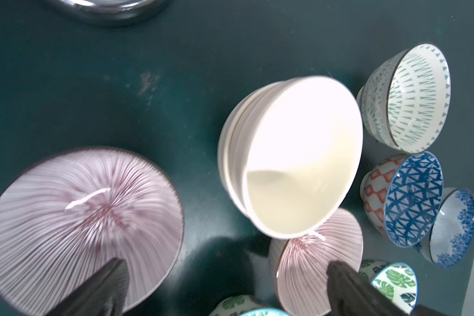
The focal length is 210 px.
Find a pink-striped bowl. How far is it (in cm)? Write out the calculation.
Location: (300, 257)
Edges: (275, 287), (362, 247)
Apparent size = sqrt((362 - 275)**2 + (287 - 247)**2) = 96 px
Actual size ~ 10.2 cm
Distance = focal length * actual size / apparent size = 210 * 10.2 / 96 = 22.3 cm
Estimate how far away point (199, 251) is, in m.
0.22
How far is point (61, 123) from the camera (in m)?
0.17
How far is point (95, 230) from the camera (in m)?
0.18
